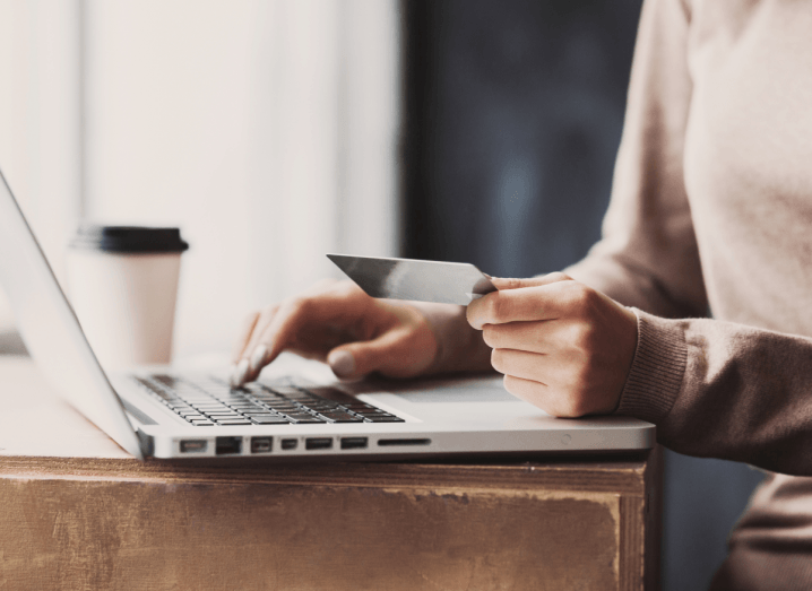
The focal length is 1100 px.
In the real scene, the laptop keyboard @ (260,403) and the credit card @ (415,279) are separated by 12 centimeters, point to point.
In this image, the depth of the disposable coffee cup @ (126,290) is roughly 78 centimeters.
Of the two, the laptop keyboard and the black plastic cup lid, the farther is the black plastic cup lid.
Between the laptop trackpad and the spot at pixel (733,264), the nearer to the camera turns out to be the laptop trackpad.
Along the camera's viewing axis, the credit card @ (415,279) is 53 centimeters out.
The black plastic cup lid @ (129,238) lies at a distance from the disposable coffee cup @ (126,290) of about 4 centimeters.
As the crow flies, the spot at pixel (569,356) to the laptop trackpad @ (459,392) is 11 centimeters.
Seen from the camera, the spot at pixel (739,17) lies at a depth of 79 centimeters.
